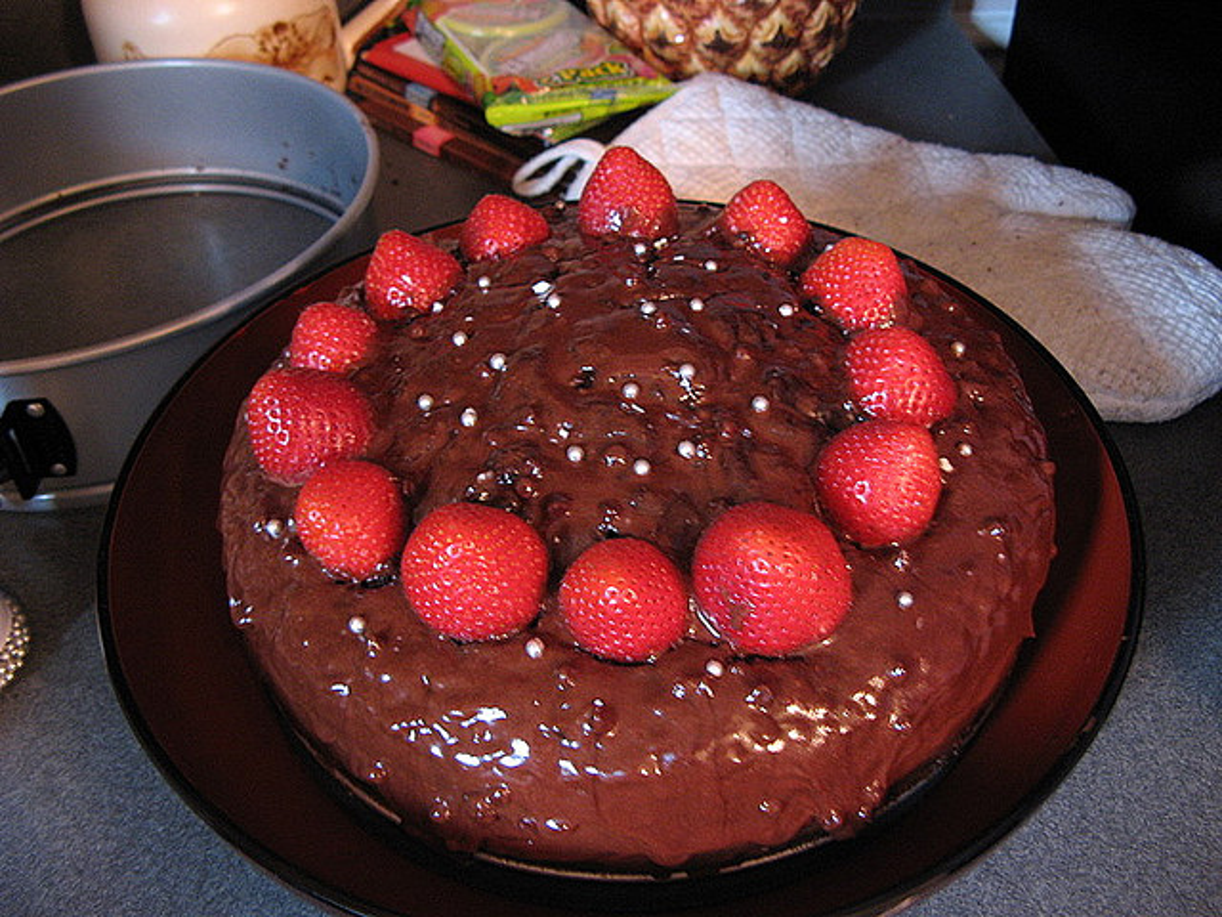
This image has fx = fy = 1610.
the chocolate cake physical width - 23 centimeters.
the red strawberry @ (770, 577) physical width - 4 centimeters.
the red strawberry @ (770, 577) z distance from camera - 41 centimeters.
